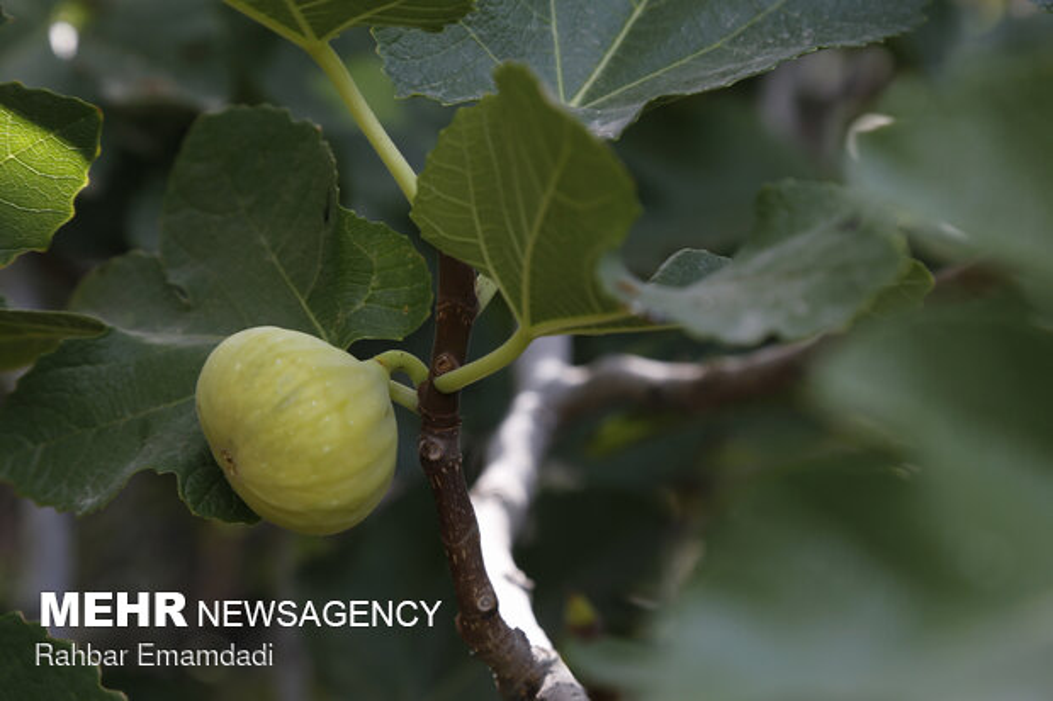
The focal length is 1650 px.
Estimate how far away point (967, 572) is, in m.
0.231
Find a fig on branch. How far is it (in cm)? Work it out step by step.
Position in the image: (299, 428)
Edge pixels: (223, 342), (371, 510)
Apparent span = sqrt((371 - 223)**2 + (510 - 342)**2) = 224 px
True span ~ 4.9 cm
Distance from the camera = focal length * true span / apparent span = 1650 * 4.9 / 224 = 36.1 cm
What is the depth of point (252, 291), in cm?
42.9
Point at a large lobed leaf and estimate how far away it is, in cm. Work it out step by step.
Position in the image: (778, 270)
Edge pixels: (629, 304), (900, 243)
Apparent span = sqrt((900 - 629)**2 + (304 - 243)**2) = 278 px
True span ~ 5.2 cm
Distance from the camera = focal length * true span / apparent span = 1650 * 5.2 / 278 = 30.9 cm
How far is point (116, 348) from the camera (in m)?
0.432
